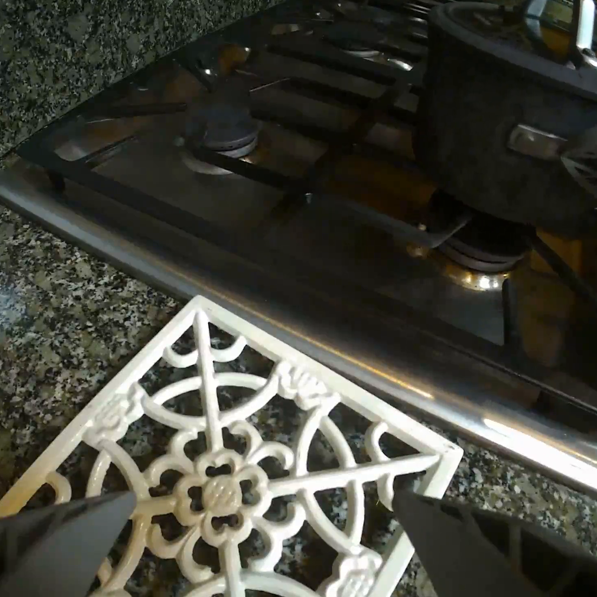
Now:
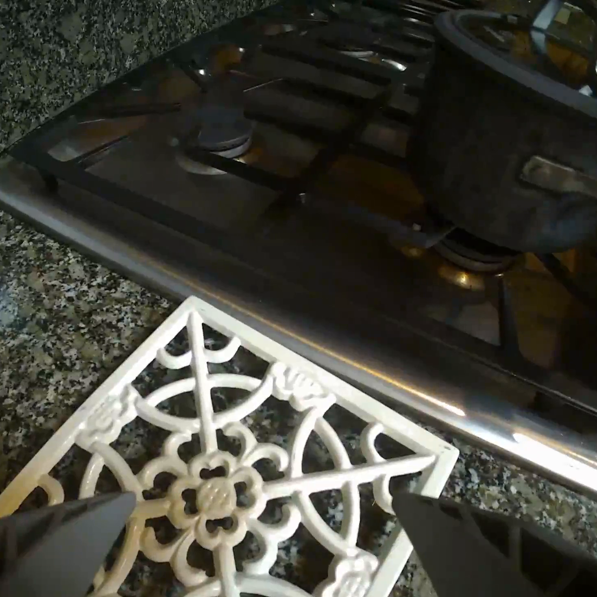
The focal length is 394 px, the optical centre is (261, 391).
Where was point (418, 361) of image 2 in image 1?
[423, 361]
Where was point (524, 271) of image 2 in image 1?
[529, 271]
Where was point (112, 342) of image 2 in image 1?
[119, 341]
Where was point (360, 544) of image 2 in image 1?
[364, 542]
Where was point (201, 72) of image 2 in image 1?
[207, 72]
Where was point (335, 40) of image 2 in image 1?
[340, 39]
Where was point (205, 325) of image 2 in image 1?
[212, 324]
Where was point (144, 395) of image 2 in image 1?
[150, 393]
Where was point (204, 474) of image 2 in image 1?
[210, 472]
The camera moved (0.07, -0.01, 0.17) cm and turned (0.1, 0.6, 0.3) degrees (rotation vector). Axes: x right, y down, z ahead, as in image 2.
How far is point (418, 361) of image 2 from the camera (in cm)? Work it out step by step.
Same point in image 1: (423, 361)
Lens distortion: small
Corrected for the turn = (423, 361) rotated by (-0.1, -0.6, -0.3) degrees = (418, 361)
Disparity in x = 418 - 418 = 0 px, too small to triangulate
Estimated depth ≈ 22.7 cm
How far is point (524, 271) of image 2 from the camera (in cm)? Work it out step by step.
Same point in image 1: (529, 271)
Lens distortion: too large to triangulate
Estimated depth ≈ 26.2 cm
